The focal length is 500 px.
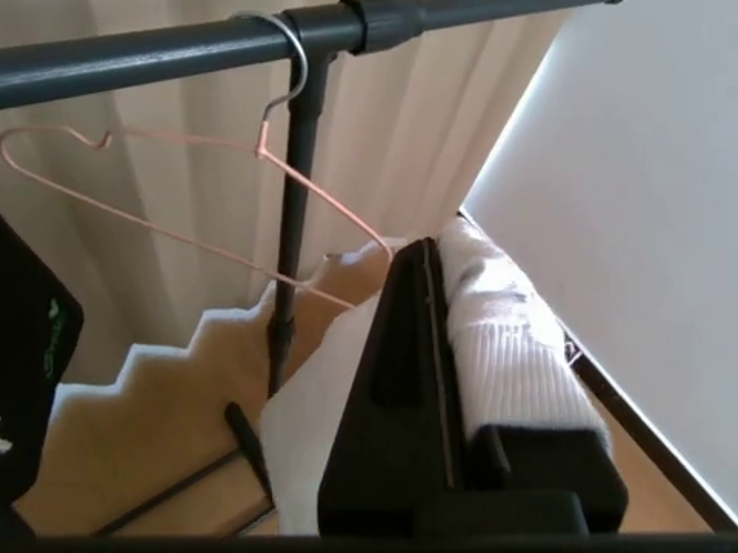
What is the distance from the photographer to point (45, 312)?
1.828 feet

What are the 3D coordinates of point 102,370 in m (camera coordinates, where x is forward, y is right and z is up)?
(1.303, -0.662, -0.236)

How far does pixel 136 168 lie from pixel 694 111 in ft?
3.557

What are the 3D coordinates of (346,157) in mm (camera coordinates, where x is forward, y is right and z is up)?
(1141, -47, 268)

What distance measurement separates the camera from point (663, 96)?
3.447ft

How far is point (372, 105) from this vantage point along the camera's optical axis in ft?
3.399

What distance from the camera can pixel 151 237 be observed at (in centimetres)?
100.7

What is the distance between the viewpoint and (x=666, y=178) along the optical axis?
110.9cm

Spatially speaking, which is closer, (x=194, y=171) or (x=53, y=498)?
(x=194, y=171)

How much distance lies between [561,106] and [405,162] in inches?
17.02

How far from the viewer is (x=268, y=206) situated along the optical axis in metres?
1.121

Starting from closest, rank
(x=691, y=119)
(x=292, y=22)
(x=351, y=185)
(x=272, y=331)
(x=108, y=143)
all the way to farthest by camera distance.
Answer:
1. (x=292, y=22)
2. (x=272, y=331)
3. (x=108, y=143)
4. (x=691, y=119)
5. (x=351, y=185)

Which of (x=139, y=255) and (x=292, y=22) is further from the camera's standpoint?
(x=139, y=255)

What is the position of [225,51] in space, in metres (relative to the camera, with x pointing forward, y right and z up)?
(0.264, -0.073, 0.116)

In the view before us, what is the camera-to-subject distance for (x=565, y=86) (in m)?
1.247

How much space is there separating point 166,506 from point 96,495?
158 mm

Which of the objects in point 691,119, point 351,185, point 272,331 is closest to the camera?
point 272,331

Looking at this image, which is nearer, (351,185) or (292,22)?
(292,22)

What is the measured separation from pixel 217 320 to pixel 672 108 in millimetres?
1275

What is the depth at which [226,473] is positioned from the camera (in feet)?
4.089

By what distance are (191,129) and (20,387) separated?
49.2 cm

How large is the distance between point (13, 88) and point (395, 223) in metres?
1.396

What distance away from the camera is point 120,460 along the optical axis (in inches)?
48.58
